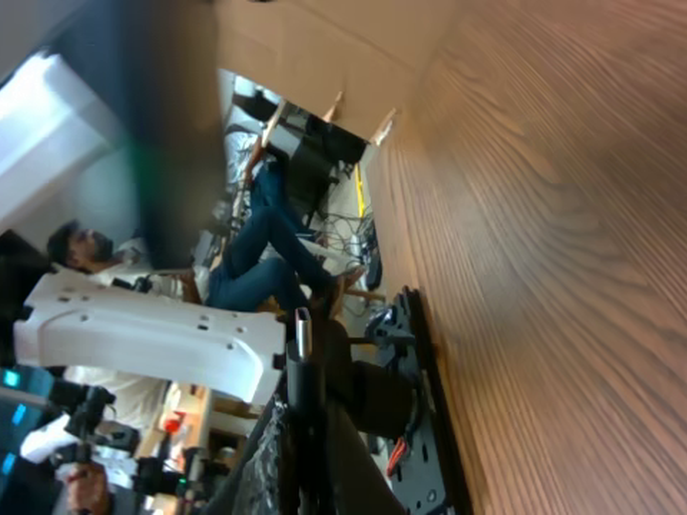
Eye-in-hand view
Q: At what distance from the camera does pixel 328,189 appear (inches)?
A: 148 inches
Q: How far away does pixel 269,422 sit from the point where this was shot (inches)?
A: 3 inches
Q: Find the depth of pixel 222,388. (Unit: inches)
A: 15 inches
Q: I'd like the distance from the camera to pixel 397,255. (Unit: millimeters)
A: 637 millimeters
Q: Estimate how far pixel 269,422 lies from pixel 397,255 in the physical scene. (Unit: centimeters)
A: 57 centimeters
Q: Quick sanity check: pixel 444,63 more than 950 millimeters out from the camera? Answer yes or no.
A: No
